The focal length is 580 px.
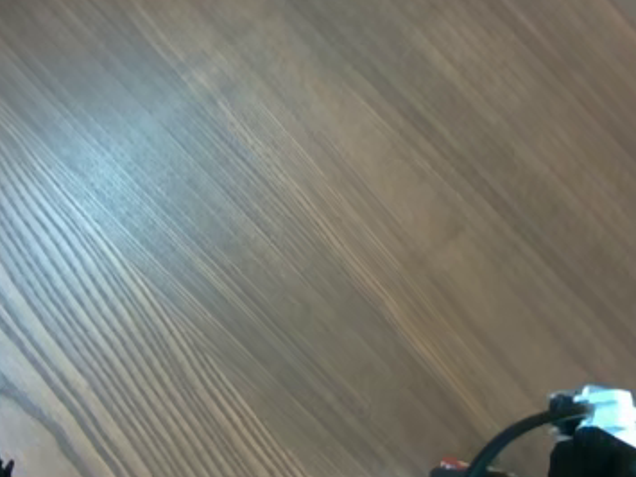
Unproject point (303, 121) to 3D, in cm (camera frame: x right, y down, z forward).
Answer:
(-1.2, -9.2, 46.3)

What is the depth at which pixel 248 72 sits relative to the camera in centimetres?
45.8

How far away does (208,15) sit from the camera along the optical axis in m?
0.460

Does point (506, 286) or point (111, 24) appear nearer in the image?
point (111, 24)

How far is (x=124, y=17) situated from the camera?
1.446 feet

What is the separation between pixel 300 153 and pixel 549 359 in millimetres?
260

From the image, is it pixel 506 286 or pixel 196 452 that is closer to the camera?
pixel 196 452

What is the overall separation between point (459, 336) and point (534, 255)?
99 millimetres

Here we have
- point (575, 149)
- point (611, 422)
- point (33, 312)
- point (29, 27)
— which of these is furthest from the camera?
point (575, 149)

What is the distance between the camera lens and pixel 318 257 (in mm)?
442

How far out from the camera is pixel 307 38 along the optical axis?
47.9cm

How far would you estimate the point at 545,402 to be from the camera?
0.467 meters

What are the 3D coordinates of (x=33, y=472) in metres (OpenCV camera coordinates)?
(-0.185, 0.151, 0.360)

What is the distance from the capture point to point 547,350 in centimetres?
47.8

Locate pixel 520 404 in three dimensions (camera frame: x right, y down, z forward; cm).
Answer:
(15.8, 13.0, 46.1)

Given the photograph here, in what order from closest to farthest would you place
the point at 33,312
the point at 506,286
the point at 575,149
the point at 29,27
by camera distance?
the point at 33,312 < the point at 29,27 < the point at 506,286 < the point at 575,149

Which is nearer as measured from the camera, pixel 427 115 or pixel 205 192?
pixel 205 192

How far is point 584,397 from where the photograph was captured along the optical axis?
338 millimetres

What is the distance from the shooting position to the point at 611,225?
20.50 inches

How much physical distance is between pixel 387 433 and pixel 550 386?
144 millimetres

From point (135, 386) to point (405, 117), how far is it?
29.8 cm

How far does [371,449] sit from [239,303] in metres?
0.143

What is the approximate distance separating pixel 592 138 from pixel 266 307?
0.334 metres
